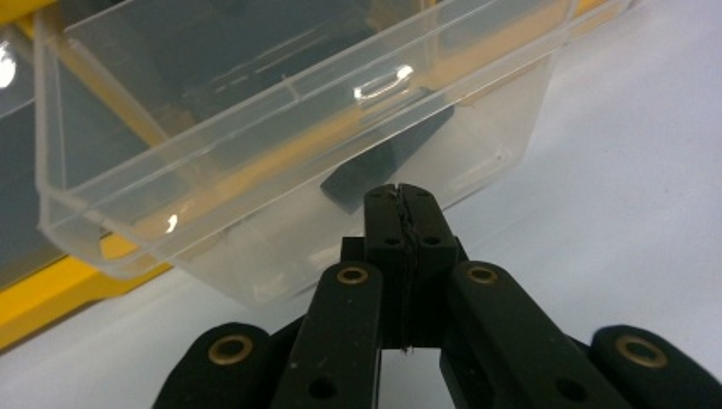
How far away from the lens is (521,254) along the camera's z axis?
147 millimetres

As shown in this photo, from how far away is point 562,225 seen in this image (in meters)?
0.15

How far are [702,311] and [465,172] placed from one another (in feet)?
0.32

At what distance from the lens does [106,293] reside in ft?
0.54

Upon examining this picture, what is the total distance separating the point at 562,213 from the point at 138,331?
18.8cm

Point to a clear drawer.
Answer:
(281, 161)

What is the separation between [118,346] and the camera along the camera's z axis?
158 millimetres

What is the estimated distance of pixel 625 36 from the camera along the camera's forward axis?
19.1 centimetres

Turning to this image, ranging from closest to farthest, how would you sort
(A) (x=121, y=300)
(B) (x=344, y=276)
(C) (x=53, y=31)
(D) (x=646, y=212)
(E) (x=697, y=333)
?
(B) (x=344, y=276), (C) (x=53, y=31), (E) (x=697, y=333), (D) (x=646, y=212), (A) (x=121, y=300)

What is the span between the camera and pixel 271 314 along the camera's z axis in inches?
5.94

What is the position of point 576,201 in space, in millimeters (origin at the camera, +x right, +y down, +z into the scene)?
(90, -1, 153)

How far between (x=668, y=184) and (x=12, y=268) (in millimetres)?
268

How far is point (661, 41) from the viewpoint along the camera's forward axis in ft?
0.61

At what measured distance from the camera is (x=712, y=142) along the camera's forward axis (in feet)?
0.51

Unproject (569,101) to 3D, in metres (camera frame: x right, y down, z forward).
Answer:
(0.101, -0.050, 0.178)

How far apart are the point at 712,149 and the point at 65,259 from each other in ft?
0.91

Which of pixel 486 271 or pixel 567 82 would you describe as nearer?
pixel 486 271

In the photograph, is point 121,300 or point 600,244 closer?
point 600,244
